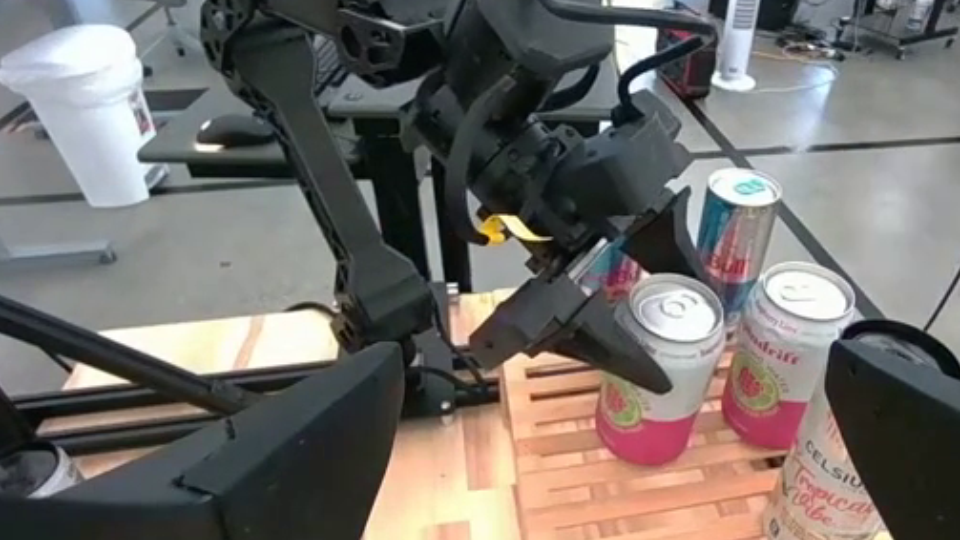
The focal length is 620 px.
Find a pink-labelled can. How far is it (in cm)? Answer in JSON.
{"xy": [668, 313], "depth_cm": 35.3}
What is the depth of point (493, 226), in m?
0.359
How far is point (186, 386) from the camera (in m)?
0.574
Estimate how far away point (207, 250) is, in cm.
221.9
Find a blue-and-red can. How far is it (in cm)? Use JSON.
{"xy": [745, 193], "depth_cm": 44.4}
